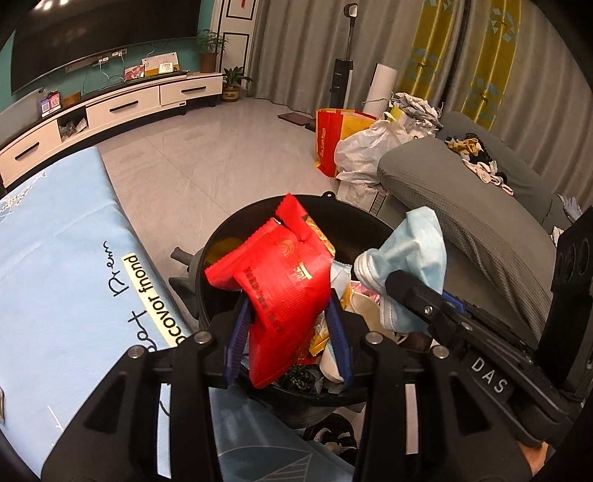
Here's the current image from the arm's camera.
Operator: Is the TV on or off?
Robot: Off
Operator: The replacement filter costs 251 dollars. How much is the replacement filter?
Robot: The replacement filter costs 251 dollars.
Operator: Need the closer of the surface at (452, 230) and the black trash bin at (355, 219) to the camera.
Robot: The black trash bin at (355, 219).
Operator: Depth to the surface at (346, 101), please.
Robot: 147.7 cm.
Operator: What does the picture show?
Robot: A gripper holds a red wrapper over a black bin of trash in a living room, while another gripper holds something pale blue.
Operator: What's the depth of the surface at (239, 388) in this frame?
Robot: 12.3 cm.
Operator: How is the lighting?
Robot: Fairly bright indoor light
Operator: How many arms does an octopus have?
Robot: An octopus has eight arms.
